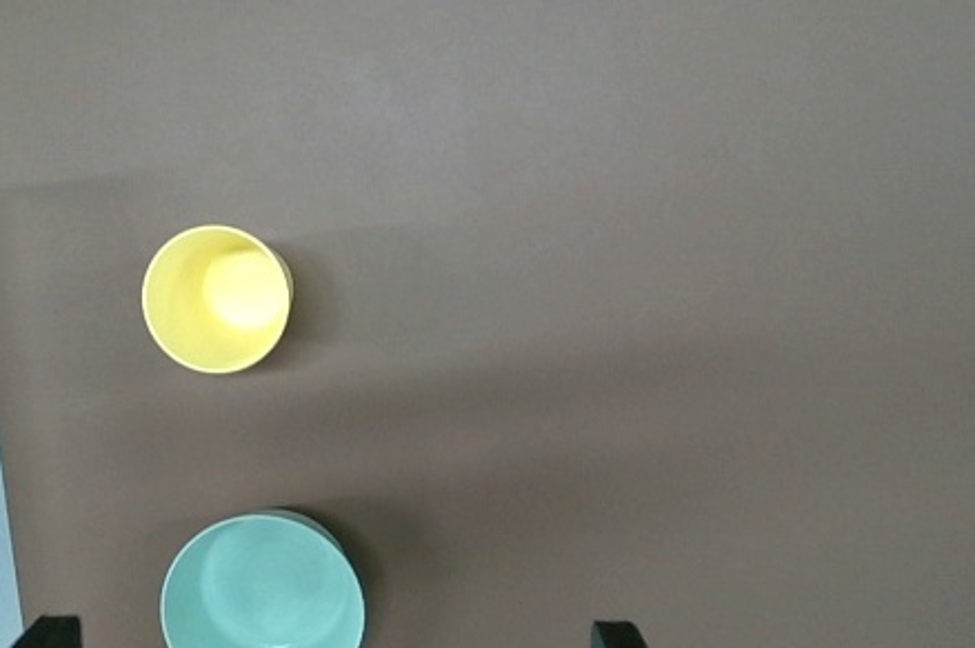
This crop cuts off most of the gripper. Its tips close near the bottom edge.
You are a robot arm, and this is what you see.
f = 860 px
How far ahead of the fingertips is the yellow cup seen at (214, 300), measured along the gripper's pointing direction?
363 millimeters

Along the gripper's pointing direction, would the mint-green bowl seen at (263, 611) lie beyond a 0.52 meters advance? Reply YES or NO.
NO

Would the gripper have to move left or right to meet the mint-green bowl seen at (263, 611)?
left

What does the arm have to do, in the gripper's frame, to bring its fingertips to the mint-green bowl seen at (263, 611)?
75 millimeters to the left, 164 millimeters down and 371 millimeters forward

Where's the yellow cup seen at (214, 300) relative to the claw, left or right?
left

